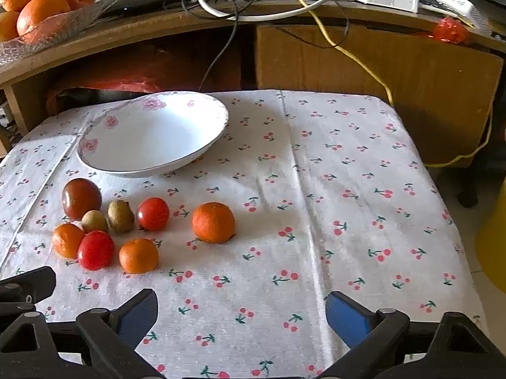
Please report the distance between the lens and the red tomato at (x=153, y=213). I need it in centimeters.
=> 26
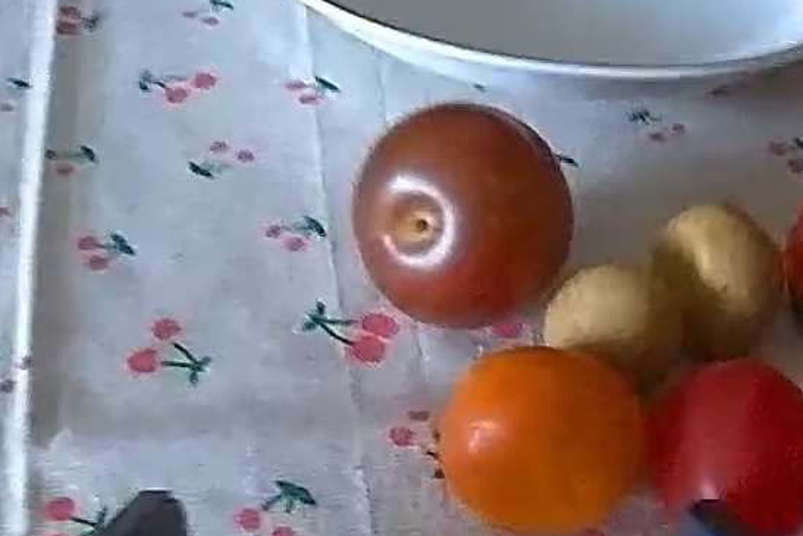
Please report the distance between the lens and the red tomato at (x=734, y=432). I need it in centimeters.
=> 17
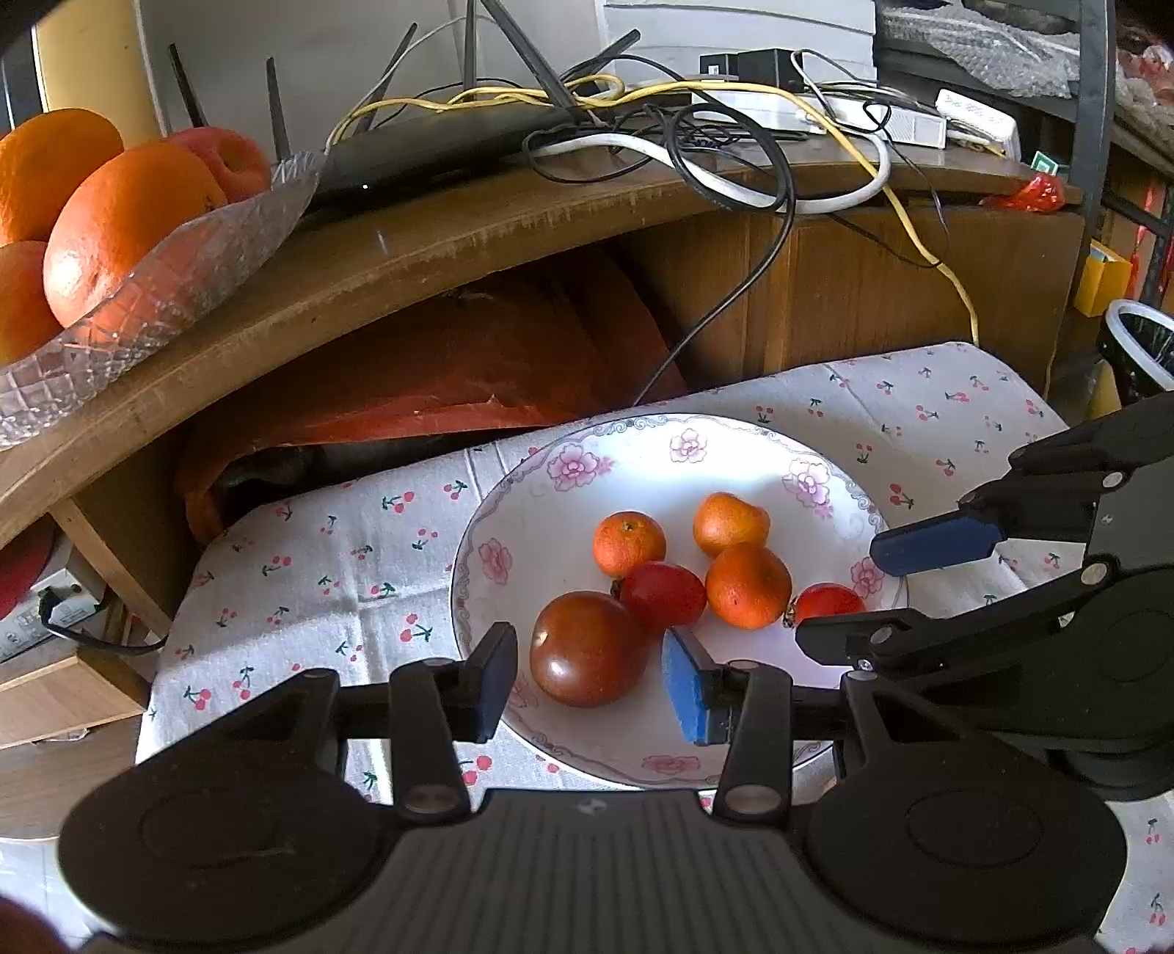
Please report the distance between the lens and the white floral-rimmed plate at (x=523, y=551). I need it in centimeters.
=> 24
